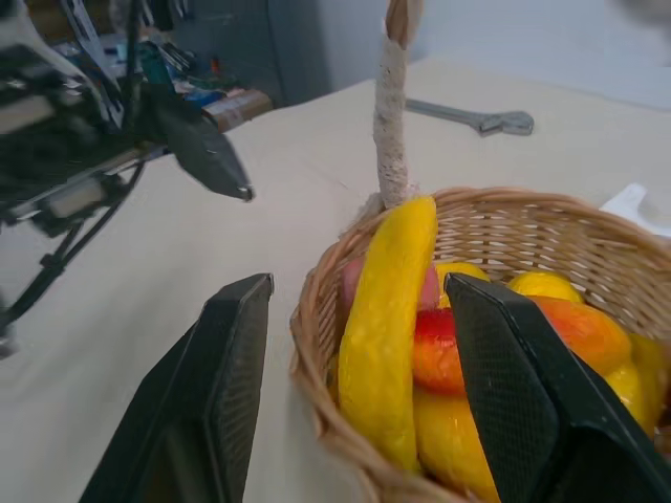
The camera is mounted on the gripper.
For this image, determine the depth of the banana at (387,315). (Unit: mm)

177 millimetres

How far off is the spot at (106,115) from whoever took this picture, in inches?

6.1 inches

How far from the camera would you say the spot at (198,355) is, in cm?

6.6 centimetres

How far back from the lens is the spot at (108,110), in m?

0.156 metres

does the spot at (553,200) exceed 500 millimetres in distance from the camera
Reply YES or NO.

NO

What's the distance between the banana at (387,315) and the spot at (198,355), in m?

0.121 metres

